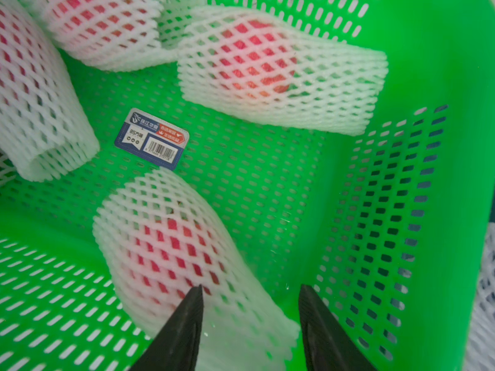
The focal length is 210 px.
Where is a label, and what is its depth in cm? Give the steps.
Position in the image: (150, 138)
Edges: (122, 125), (182, 152)
Span in pixels = sqrt((182 - 122)**2 + (152 - 125)**2) = 66 px
True span ~ 5.4 cm
Depth = focal length * true span / span in pixels = 210 * 5.4 / 66 = 17.2 cm
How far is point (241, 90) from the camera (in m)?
0.135
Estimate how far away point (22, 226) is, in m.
0.157
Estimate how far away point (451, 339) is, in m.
0.085
